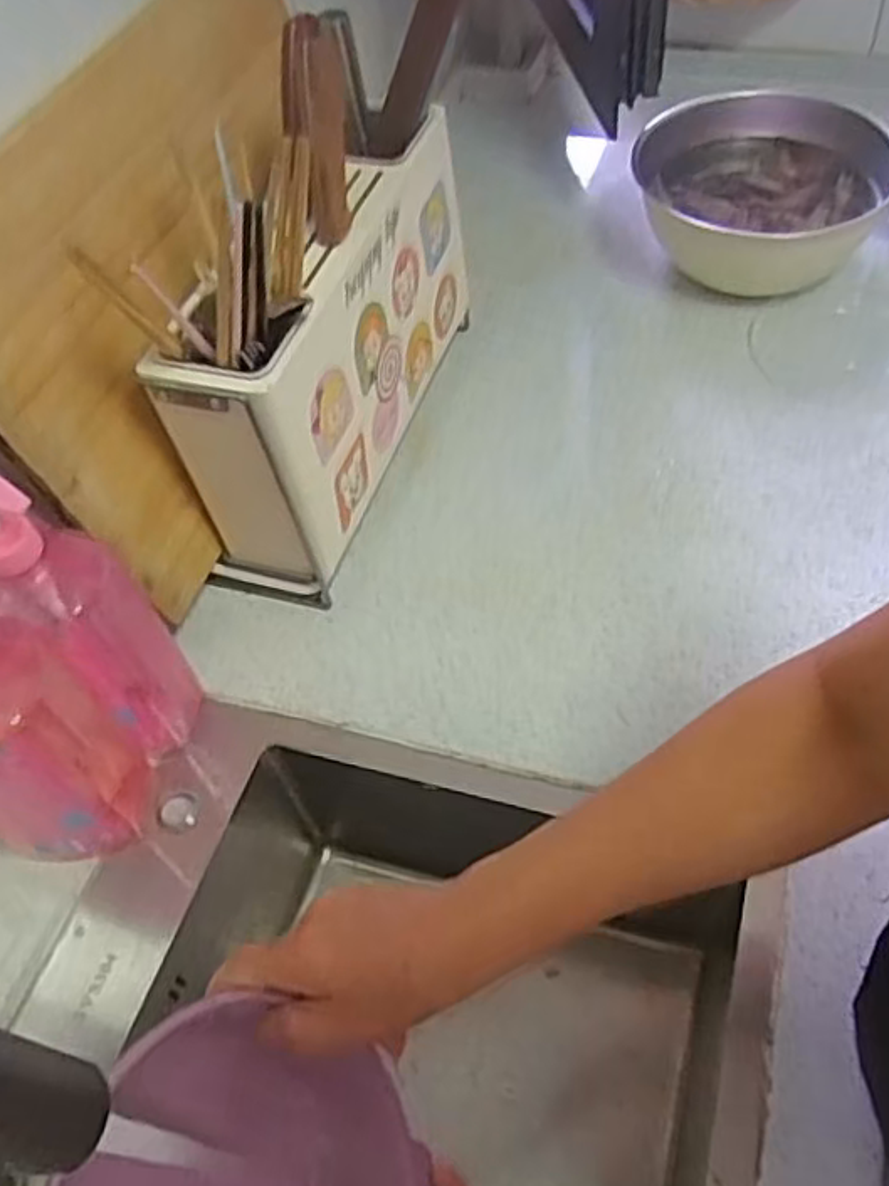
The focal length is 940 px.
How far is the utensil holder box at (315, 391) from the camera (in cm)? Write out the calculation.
Edges: (447, 127), (214, 571)
True span ≈ 41.5 cm
Span in pixels = √((447 − 214)² + (571 − 127)²) = 501 px
Depth = focal length × true span ÷ span in pixels = 940 × 41.5 ÷ 501 = 77.9 cm
